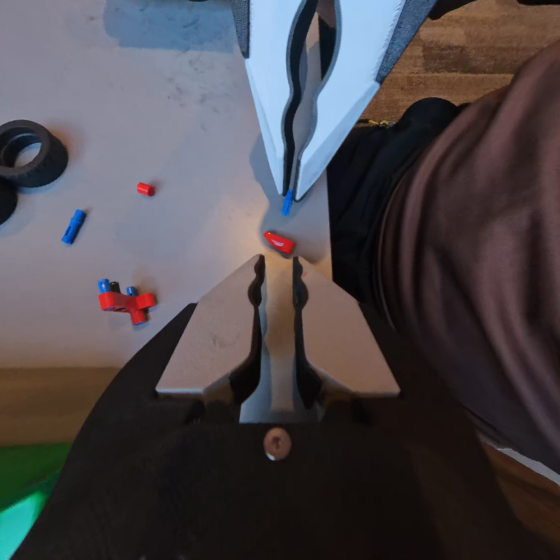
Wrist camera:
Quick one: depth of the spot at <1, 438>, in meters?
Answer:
0.134m or so.
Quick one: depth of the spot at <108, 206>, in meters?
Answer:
0.162m or so.
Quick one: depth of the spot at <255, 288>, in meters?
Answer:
0.106m or so.
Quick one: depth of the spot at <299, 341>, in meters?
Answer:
0.079m or so.
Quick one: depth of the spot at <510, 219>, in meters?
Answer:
0.138m or so.
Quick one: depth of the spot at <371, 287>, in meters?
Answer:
0.257m or so.
